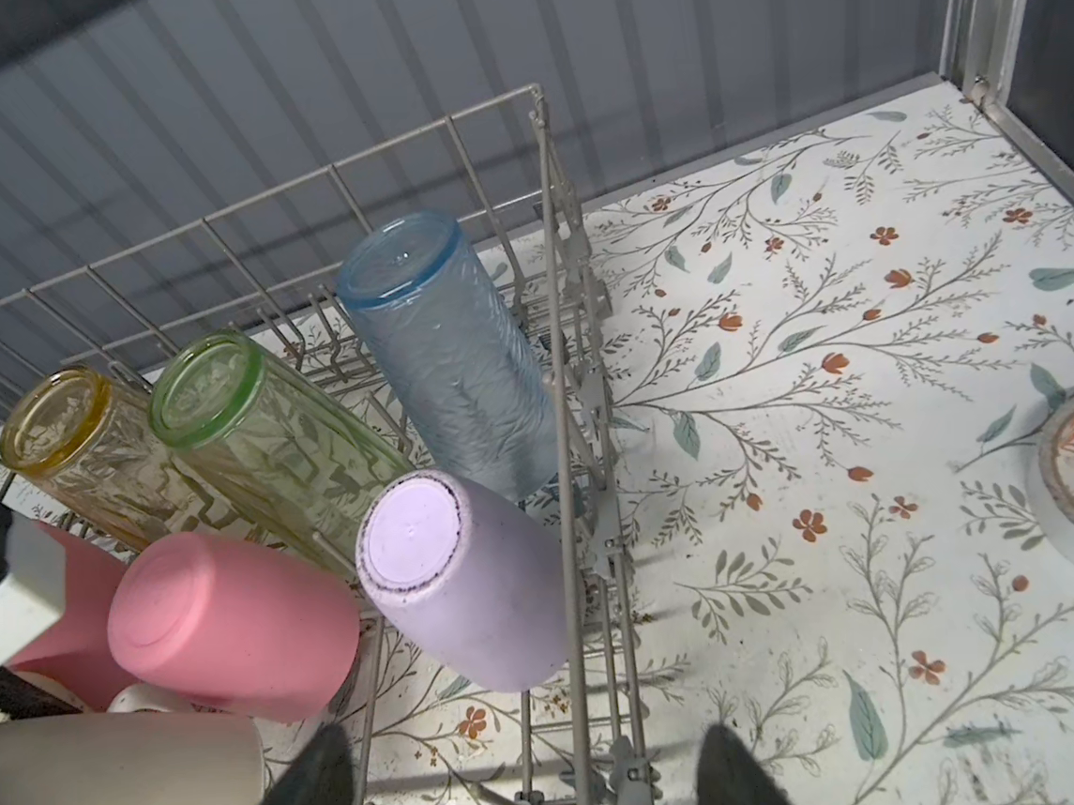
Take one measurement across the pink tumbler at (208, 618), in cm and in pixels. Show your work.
True size ≈ 11.7 cm
Edges: (115, 595), (354, 655)
Size in the image = sqrt((354 - 115)^2 + (655 - 595)^2) = 246 px
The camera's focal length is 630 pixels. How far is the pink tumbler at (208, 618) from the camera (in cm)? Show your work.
Distance = focal length * true size / size in the image = 630 * 11.7 / 246 = 30.0 cm
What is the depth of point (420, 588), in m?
0.23
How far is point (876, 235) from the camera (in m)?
0.43
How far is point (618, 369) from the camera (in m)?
0.45
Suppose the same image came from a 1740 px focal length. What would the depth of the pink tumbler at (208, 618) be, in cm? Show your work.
Distance = focal length * true size / size in the image = 1740 * 11.7 / 246 = 82.8 cm
